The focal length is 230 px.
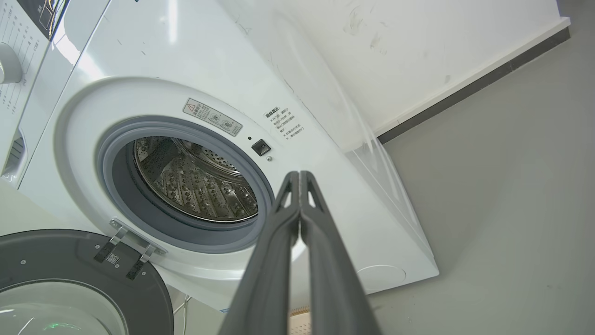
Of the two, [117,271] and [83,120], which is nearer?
[83,120]

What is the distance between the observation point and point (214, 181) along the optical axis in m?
0.878

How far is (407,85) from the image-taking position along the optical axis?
2.765 feet

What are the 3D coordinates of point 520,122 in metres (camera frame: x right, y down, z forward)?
(0.647, -0.125, 0.631)

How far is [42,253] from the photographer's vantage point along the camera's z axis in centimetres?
40.6

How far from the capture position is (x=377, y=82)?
2.793 ft

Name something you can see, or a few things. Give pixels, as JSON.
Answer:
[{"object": "black-framed glass door", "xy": [74, 284]}]

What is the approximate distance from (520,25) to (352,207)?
0.870m

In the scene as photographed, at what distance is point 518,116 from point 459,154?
0.633ft

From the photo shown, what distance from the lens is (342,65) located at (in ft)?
2.736

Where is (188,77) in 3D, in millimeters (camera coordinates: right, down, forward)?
(-132, -109, 281)

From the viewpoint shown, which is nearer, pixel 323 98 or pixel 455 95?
pixel 323 98

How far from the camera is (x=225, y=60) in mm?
266

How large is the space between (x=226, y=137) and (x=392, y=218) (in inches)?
12.19

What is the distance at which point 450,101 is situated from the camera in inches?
33.29

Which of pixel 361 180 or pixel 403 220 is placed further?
pixel 403 220

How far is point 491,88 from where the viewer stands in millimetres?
788

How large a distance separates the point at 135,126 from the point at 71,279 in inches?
13.79
